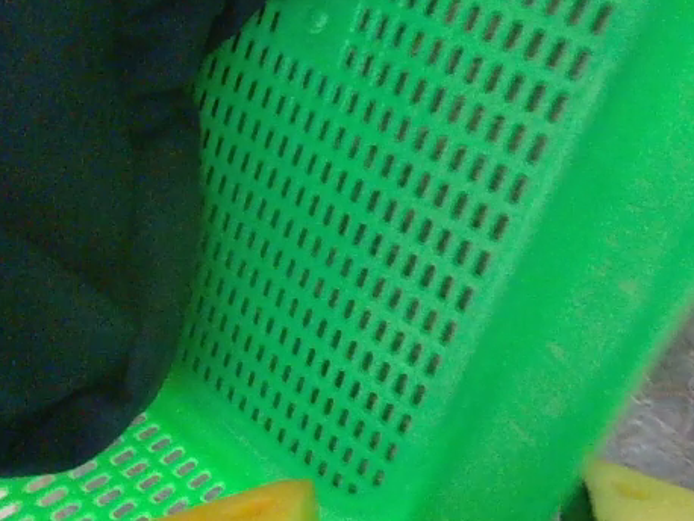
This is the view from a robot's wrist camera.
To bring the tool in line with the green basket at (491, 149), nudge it right.
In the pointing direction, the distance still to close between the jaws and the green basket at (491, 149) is 0.081 m.
